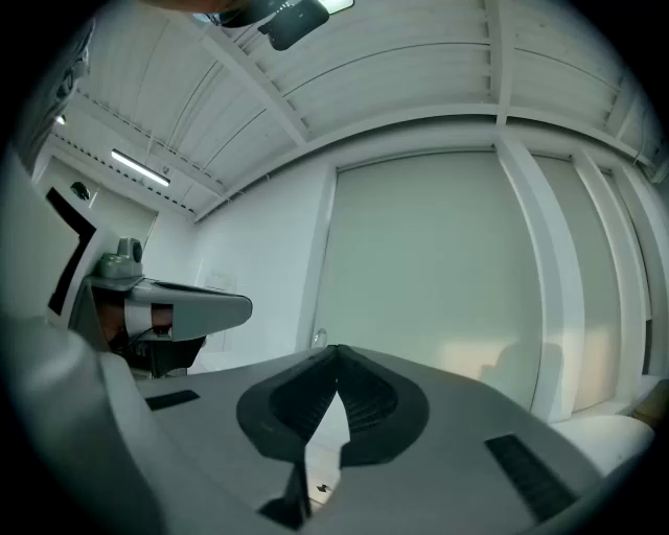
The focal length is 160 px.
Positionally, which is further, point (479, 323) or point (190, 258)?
point (190, 258)

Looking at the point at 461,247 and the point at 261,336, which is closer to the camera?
the point at 461,247

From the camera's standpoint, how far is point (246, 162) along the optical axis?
1789 mm

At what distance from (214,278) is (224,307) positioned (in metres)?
1.71

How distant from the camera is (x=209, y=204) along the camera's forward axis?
2.62 meters

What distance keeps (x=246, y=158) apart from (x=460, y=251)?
2582 mm

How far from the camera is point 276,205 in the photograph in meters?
1.56

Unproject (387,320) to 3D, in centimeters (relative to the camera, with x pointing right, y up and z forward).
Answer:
(30.9, -32.0, 91.6)

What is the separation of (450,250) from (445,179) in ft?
2.01

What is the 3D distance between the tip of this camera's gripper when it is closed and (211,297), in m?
0.10

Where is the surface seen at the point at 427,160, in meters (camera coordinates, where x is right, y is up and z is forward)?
(0.784, 0.936, 1.109)

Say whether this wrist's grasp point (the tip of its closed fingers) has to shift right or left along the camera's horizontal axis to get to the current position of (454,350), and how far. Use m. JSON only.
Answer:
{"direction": "right", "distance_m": 0.656}

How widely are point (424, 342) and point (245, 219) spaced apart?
2235mm

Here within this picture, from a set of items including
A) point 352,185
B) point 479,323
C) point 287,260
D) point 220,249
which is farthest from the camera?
point 220,249

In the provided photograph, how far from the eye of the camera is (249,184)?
212.6cm

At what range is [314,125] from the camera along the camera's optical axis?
4.263ft

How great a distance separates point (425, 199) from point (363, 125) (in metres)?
0.88

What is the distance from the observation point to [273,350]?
1043 mm

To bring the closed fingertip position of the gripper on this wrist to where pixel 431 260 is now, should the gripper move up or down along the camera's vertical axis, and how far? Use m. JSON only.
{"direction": "up", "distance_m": 0.098}

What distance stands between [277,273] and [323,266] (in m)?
0.38

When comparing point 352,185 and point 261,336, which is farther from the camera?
point 352,185

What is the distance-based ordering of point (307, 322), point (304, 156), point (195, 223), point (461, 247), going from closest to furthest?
point (461, 247) → point (307, 322) → point (304, 156) → point (195, 223)

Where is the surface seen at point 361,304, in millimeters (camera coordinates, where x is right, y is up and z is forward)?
(161, -242, 1020)

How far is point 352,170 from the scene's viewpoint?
144.1 centimetres

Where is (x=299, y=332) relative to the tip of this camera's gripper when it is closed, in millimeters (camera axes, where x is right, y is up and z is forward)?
(-245, -387, 906)

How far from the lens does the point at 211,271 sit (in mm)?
1932

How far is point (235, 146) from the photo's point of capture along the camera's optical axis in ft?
4.99
